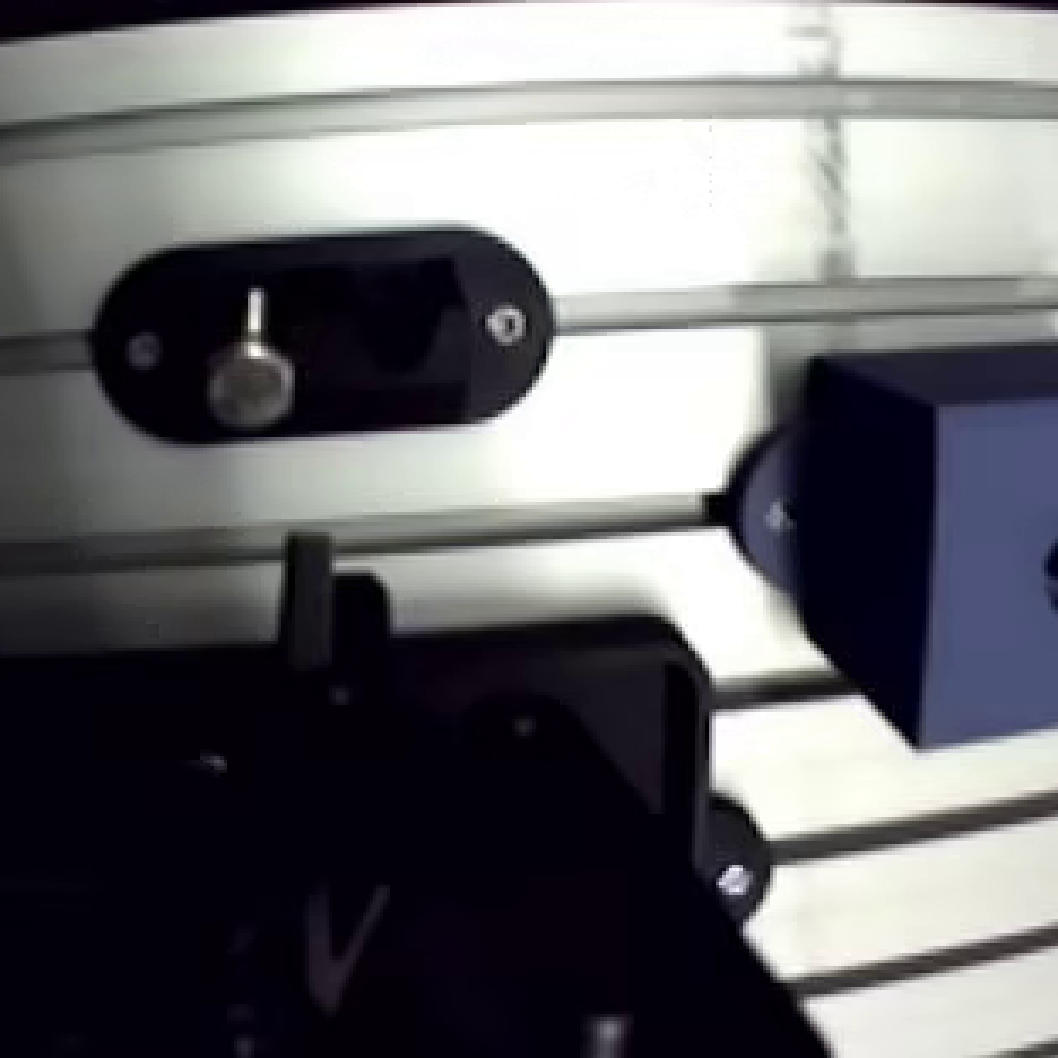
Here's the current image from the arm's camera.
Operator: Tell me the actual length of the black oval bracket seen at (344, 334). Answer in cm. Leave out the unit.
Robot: 10.3
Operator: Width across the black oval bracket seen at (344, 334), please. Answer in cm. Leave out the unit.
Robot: 4.4
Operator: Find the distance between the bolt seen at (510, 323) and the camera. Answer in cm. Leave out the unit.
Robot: 29.1
